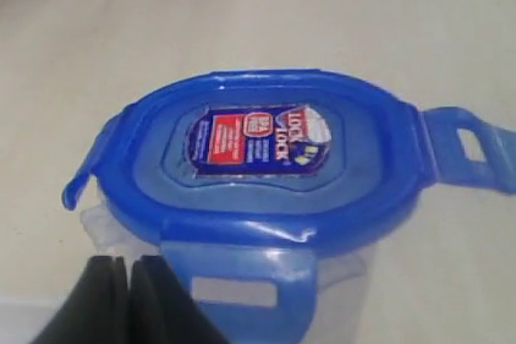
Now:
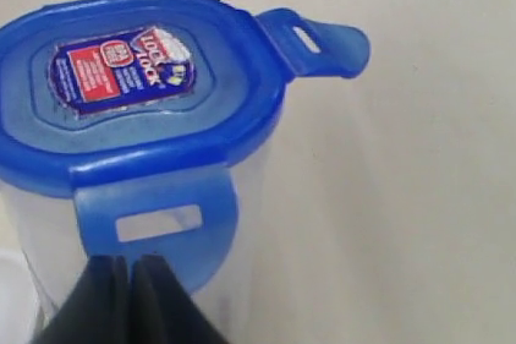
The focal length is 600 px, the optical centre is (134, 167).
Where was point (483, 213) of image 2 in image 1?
out of view
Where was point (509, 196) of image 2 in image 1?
out of view
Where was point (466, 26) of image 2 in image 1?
out of view
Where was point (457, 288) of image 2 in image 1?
out of view
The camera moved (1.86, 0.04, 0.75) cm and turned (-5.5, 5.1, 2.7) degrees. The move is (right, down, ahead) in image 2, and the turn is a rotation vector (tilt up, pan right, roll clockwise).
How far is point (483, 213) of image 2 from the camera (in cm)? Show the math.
In image 1: out of view, so can't triangulate
Depth: about 33.3 cm
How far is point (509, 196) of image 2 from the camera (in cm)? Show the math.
In image 1: out of view, so can't triangulate
Depth: about 34.1 cm
